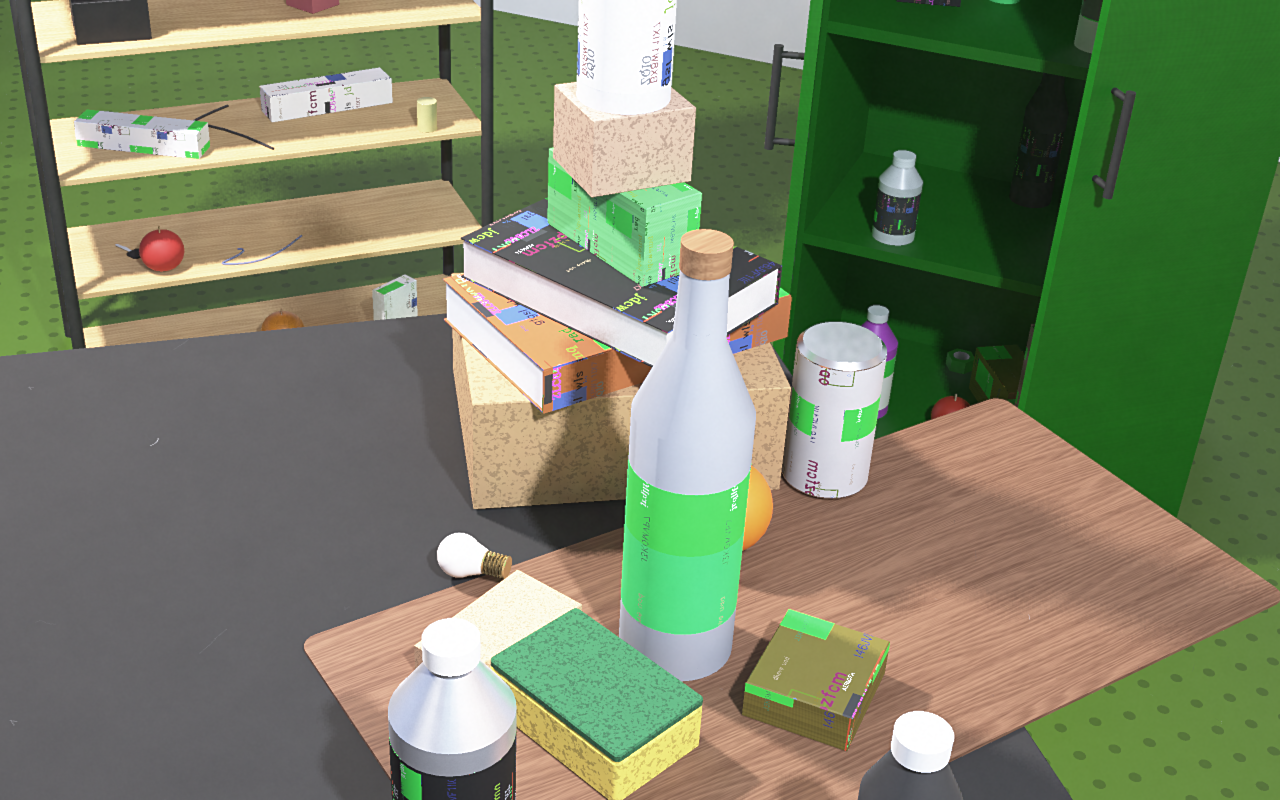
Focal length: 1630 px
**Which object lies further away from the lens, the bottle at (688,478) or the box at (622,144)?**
As for the bottle at (688,478) and the box at (622,144), the farther away is the box.

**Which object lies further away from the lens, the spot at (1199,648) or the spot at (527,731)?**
As for the spot at (1199,648) and the spot at (527,731), the farther away is the spot at (1199,648).

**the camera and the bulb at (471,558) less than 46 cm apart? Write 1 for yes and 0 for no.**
0

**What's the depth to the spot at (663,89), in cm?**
The spot at (663,89) is at a depth of 112.4 cm.

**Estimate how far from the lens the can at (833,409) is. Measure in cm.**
Relative to the camera, the can at (833,409) sits at a depth of 118.4 cm.

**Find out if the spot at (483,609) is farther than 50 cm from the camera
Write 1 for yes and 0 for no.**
1

